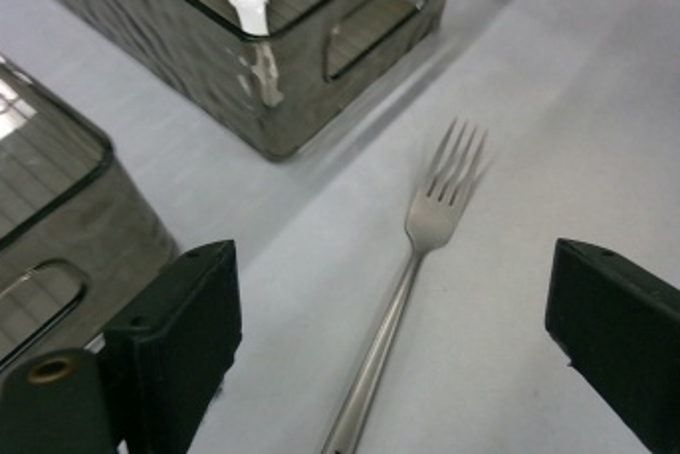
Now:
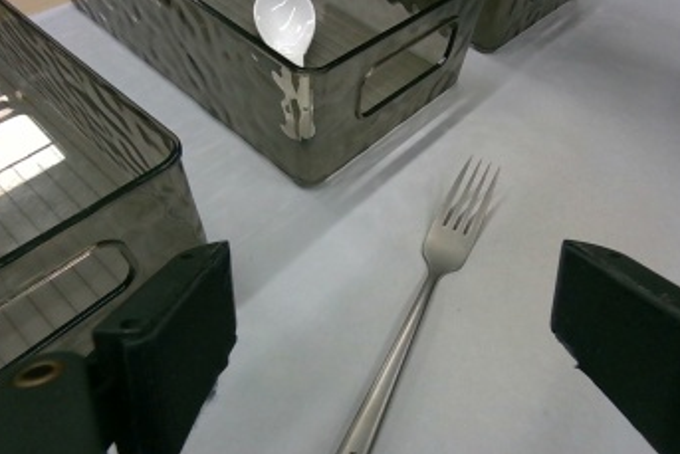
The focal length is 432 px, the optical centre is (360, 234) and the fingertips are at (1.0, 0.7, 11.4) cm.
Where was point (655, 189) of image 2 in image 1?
[656, 138]
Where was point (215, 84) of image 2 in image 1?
[163, 50]
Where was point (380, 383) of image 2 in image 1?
[364, 374]
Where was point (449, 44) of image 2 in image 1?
out of view
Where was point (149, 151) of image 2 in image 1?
[82, 150]
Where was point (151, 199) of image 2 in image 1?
[91, 206]
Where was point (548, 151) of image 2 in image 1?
[541, 102]
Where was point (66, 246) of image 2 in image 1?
out of view
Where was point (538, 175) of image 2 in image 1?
[530, 131]
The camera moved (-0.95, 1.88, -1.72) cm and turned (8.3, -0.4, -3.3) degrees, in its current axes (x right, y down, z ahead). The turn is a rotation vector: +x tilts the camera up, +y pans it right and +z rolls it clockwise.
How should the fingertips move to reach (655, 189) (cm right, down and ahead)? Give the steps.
Same point in image 1: (656, 138)
Lens distortion: small
Without the rotation = (656, 138) rotated by (-8.3, 0.4, 3.3) degrees = (658, 219)
Disparity in y = 219 − 189 = 30 px
Pixels from centre = 219 − 234 = -15 px
Depth = (focal length × move down − pixels from centre × move ahead) / disparity = (432 × 1.88 − (-15) × (-1.72)) / 30 = (812.16 − 25.8) / 30 = 786.36 / 30 = 26.2 cm
Right of the camera ≈ 18.1 cm
Down from the camera ≈ -2.8 cm
Offset = (right, down, depth) − fingertips = (18.1, -2.8, 26.2) − (1.0, 0.7, 11.4) = (17.1, -3.5, 14.8) cm
If I closed now, would that point be between the fingertips? no
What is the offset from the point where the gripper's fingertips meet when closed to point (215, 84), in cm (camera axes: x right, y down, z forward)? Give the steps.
Same point in image 1: (163, 50)
Lens distortion: small
Without the rotation = (163, 50) rotated by (-8.3, 0.4, 3.3) degrees = (185, 110)
Disparity in x = 185 − 215 = -30 px
Pixels from centre = 185 − 360 = -175 px
Depth = (focal length × move right − pixels from centre × move ahead) / disparity = (432 × (-0.95) − (-175) × (-1.72)) / (-30) = (-410.4 − 301) / (-30) = -711.4 / (-30) = 23.7 cm
Right of the camera ≈ -8.1 cm
Down from the camera ≈ -8.3 cm
Offset = (right, down, depth) − fingertips = (-8.1, -8.3, 23.7) − (1.0, 0.7, 11.4) = (-9.1, -9.0, 12.3) cm
If I closed now, would that point be between the fingertips? no
